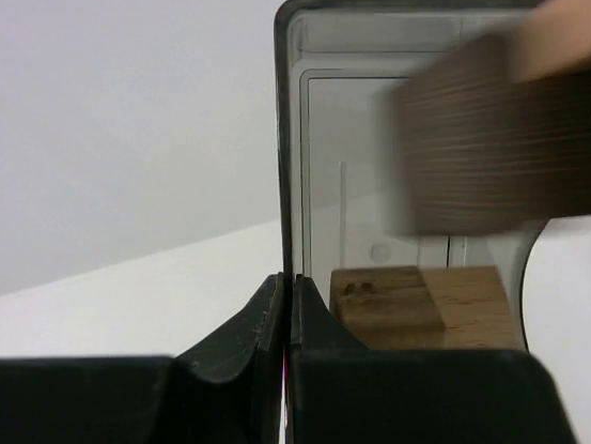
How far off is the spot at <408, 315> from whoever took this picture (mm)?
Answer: roughly 161 mm
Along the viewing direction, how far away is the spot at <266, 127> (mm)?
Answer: roughly 627 mm
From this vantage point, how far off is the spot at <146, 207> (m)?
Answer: roughly 0.761 m
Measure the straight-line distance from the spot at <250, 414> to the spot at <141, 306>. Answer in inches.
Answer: roughly 30.8 in
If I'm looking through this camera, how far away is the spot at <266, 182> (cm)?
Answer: roughly 74.0 cm
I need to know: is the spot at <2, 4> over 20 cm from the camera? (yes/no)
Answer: yes
